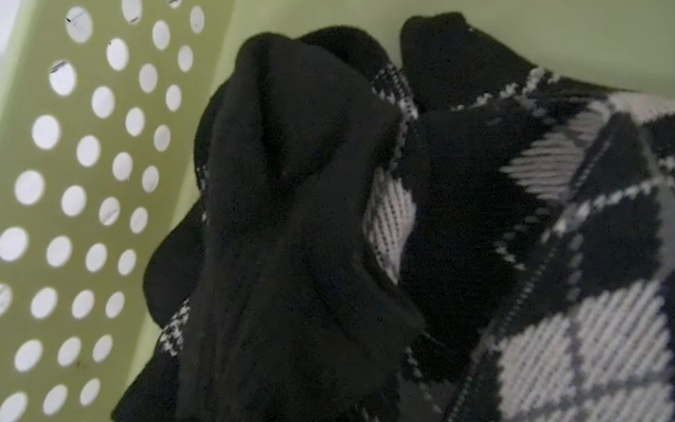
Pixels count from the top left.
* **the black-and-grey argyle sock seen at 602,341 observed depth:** 93mm.
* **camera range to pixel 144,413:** 127mm.
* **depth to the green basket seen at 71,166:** 126mm.
